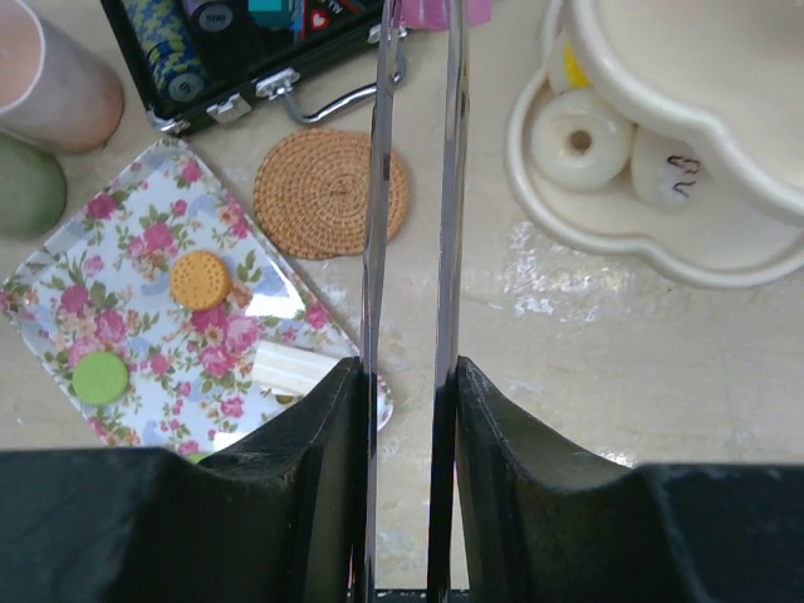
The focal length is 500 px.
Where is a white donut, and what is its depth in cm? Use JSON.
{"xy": [582, 138], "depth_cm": 35.2}
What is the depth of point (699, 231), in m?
0.372
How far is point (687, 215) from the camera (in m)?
0.374
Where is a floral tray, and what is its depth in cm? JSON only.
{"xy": [88, 294], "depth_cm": 41.7}
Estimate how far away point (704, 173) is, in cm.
37.1
